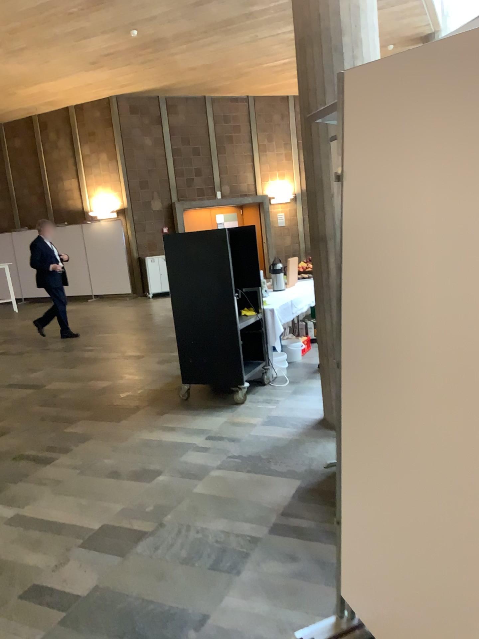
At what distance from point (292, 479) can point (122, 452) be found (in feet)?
4.36

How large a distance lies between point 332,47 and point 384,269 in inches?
92.0

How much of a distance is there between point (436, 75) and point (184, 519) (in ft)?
8.04

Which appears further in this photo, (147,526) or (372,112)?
(147,526)

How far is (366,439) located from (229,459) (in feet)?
6.64

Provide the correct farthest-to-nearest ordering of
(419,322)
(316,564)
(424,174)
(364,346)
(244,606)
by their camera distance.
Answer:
(316,564)
(244,606)
(364,346)
(419,322)
(424,174)

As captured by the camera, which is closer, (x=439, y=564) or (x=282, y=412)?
(x=439, y=564)

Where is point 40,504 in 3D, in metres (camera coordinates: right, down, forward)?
(-1.21, 1.13, 3.21)

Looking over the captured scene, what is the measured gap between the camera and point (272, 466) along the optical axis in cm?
337

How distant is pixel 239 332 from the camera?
4859 mm

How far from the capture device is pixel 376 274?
1.49 metres

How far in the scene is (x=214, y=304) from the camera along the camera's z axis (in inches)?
178

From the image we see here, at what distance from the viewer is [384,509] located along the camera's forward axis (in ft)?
5.31

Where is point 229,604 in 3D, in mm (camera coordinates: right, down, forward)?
(-45, 1176, 2186)

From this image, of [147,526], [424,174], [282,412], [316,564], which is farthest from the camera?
[282,412]

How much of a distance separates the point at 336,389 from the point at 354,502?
200 centimetres

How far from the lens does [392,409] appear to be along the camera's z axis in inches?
59.5

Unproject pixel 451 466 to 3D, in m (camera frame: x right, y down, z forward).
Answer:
(0.52, 0.37, 1.32)

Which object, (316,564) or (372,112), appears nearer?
(372,112)

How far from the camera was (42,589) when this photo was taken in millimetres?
2416

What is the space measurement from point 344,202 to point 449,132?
0.43 m

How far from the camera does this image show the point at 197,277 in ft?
14.9

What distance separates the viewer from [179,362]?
4.85 m
